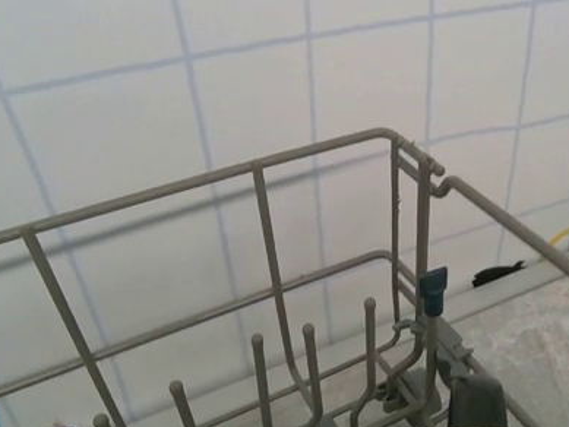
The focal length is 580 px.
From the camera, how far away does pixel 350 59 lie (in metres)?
0.311

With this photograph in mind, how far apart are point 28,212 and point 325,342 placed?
0.675 ft

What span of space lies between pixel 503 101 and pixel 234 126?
0.176 metres

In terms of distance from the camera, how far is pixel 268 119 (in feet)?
1.017

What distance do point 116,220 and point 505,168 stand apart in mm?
254

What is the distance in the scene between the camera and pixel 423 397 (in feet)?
0.894

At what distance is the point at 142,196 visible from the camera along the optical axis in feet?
0.768

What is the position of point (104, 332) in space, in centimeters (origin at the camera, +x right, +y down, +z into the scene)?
(-10.1, 6.8, 33.5)

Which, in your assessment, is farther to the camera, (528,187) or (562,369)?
(528,187)

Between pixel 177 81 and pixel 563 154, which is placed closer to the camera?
pixel 177 81

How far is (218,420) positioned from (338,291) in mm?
116

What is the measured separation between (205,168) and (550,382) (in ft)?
0.771

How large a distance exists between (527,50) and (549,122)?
0.197ft

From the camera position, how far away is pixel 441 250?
1.321ft

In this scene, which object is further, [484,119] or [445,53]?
[484,119]

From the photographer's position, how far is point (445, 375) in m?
0.248

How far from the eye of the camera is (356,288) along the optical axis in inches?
15.25

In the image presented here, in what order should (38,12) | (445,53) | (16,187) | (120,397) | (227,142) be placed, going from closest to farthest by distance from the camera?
(38,12)
(16,187)
(227,142)
(445,53)
(120,397)

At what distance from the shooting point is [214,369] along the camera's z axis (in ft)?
1.215

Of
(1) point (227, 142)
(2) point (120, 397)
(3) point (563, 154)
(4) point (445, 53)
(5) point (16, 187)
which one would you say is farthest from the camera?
(3) point (563, 154)

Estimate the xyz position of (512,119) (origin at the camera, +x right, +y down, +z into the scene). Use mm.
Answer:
(151, -62, 369)

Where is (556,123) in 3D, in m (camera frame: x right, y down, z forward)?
(0.189, -0.063, 0.385)

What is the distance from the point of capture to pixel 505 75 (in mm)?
350
